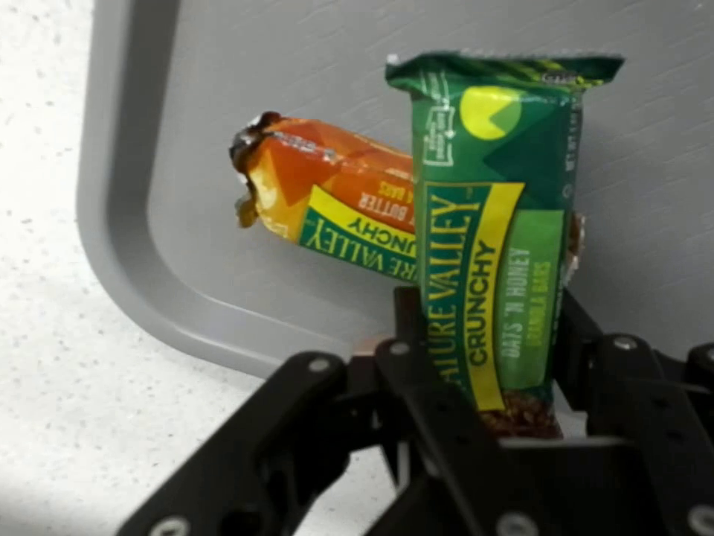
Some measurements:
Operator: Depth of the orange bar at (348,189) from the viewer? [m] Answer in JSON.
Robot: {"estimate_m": 0.178}
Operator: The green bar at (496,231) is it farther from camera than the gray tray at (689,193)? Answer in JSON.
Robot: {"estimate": false}
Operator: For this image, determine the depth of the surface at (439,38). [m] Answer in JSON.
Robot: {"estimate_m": 0.178}
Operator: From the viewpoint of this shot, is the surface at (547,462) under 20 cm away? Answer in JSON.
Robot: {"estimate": true}
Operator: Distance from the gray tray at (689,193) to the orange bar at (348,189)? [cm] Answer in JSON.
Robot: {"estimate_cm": 12.6}
